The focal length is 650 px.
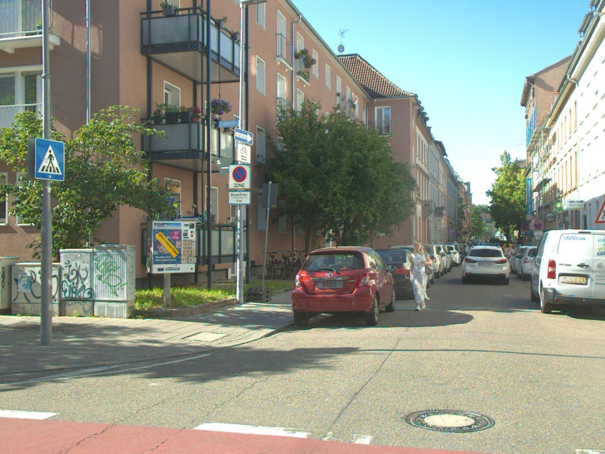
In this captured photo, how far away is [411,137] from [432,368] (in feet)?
149

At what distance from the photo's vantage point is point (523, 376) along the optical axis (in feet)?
24.2

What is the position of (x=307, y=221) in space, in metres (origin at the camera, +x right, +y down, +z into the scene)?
(0.24, -0.25, 28.87)

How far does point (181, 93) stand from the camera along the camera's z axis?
67.6ft

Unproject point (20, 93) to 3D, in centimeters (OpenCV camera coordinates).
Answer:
(-787, -355, 1841)

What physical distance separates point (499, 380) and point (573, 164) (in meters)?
38.7

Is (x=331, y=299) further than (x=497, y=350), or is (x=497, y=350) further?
(x=331, y=299)

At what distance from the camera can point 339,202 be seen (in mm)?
25326

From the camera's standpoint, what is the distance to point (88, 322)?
493 inches

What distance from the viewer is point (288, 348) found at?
32.8ft

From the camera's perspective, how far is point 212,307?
47.9 ft

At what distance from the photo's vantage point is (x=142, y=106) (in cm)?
1839

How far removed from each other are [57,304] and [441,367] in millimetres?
8671

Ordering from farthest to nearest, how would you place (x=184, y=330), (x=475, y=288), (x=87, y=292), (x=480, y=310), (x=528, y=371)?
(x=475, y=288) → (x=480, y=310) → (x=87, y=292) → (x=184, y=330) → (x=528, y=371)

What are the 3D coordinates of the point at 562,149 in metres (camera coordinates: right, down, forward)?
(19.55, -5.58, 47.92)

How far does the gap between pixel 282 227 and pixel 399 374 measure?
23.6m

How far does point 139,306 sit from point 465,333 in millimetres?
6856

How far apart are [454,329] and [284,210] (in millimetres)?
16441

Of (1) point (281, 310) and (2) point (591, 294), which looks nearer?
(2) point (591, 294)

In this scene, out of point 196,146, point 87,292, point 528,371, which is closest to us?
point 528,371

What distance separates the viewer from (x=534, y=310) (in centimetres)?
1507

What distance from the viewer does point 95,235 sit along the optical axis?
17.4m

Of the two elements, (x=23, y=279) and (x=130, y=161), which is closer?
(x=23, y=279)
